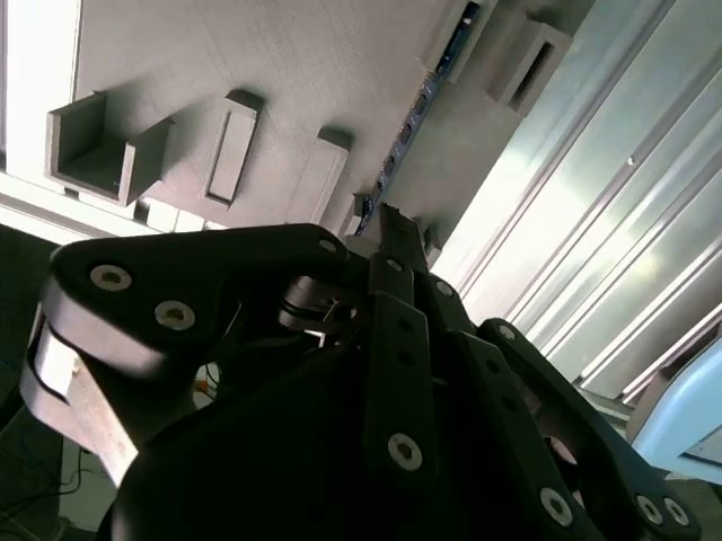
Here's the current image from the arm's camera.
**Question:** Depth reading at pixel (161, 422)?
[a] 32 mm
[b] 70 mm
**Answer:** [b] 70 mm

**Question:** Depth reading at pixel (318, 38)?
[a] 381 mm
[b] 714 mm
[c] 203 mm
[d] 108 mm
**Answer:** [c] 203 mm

**Question:** Depth reading at pixel (345, 311)?
[a] 64 mm
[b] 378 mm
[c] 209 mm
[d] 115 mm
**Answer:** [d] 115 mm

**Question:** Depth reading at pixel (690, 251)?
[a] 263 mm
[b] 415 mm
[c] 1033 mm
[d] 655 mm
**Answer:** [a] 263 mm

